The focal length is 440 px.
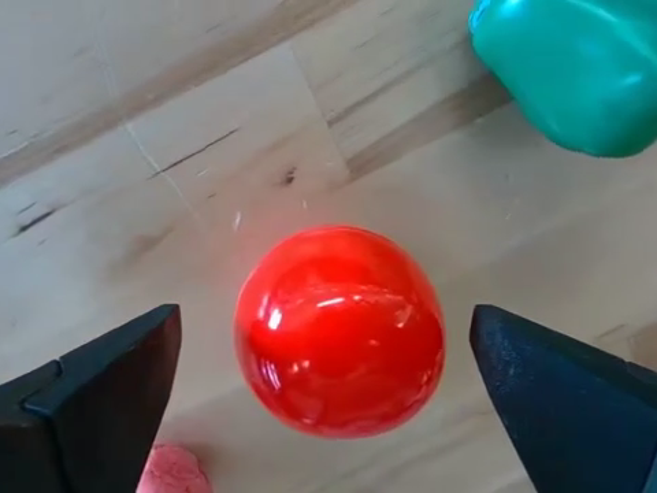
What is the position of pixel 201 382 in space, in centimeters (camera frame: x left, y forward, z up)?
(4.2, 14.2, -4.5)

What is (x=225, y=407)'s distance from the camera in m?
0.146

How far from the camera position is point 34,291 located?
124 millimetres

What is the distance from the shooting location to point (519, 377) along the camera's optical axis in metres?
0.092

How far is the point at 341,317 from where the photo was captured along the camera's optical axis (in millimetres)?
101

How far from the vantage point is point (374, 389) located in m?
0.102

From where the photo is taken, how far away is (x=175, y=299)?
13.2 centimetres

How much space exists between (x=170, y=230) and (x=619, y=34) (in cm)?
11.8

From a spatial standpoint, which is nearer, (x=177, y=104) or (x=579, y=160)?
(x=177, y=104)

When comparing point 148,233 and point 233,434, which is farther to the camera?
point 233,434

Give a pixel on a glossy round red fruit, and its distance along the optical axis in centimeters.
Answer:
(341, 329), 10.0 centimeters

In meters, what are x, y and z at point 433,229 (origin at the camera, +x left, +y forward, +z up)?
(-0.033, 0.143, 0.005)

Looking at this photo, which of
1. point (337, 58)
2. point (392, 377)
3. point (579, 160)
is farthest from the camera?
point (579, 160)

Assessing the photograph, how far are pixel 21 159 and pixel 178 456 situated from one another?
0.101 meters

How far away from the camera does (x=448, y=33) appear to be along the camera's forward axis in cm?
12.8

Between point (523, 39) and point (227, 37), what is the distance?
0.073 m

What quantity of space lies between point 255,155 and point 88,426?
8.3cm

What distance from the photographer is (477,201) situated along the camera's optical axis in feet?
0.470
